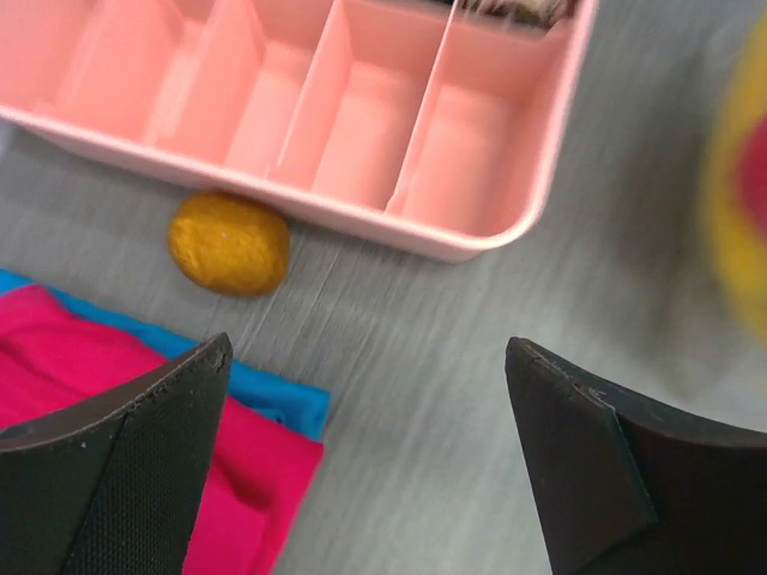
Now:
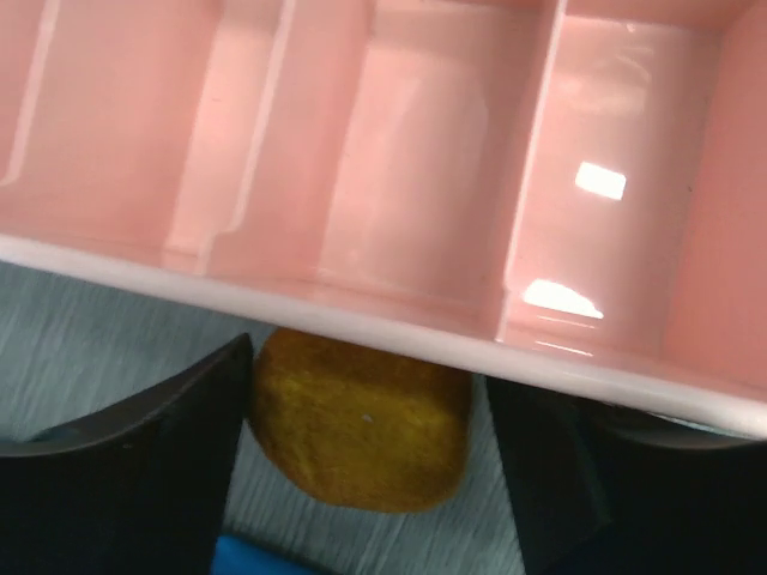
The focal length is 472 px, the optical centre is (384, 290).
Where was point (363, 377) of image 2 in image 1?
[238, 214]
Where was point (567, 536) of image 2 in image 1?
on the gripper
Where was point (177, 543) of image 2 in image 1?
on the gripper
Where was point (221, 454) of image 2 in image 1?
on the gripper
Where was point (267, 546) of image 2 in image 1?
[185, 337]
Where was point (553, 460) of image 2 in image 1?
on the gripper
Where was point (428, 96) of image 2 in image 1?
[298, 98]
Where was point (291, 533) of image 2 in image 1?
[200, 329]
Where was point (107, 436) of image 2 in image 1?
on the gripper
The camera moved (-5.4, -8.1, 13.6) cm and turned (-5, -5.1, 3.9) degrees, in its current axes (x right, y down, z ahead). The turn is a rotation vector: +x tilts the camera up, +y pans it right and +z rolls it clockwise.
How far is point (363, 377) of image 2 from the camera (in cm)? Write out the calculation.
In image 1: (238, 214)
Lens distortion: small
Corrected for the turn = (238, 214) rotated by (5, 5.1, -3.9) degrees = (275, 182)
Disparity in y = 182 - 377 = -195 px
Pixels from centre = 182 - 290 = -108 px
Depth = (focal length * move down - pixels from centre * move ahead) / disparity = (472 * (-8.1) - (-108) * 13.6) / (-195) = (-3823.2 - (-1468.8)) / (-195) = -2354.4 / (-195) = 12.1 cm
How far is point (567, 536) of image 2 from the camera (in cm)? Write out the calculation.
In image 1: it moves with the camera, so can't triangulate
Depth by eye ~ 8.9 cm
